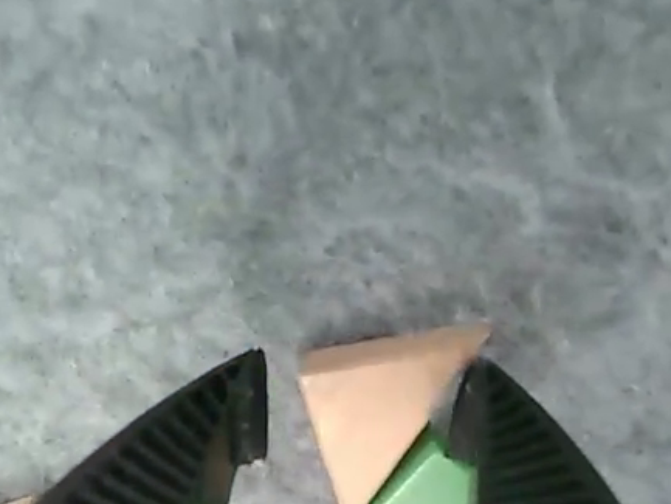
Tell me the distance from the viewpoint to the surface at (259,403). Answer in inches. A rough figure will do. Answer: 5
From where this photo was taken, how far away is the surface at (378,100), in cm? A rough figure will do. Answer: 12
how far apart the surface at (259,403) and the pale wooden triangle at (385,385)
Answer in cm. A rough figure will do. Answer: 2
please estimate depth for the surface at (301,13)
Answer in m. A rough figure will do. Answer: 0.12
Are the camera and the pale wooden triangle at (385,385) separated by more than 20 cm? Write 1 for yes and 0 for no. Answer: 0
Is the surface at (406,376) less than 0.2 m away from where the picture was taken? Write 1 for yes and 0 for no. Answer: 1
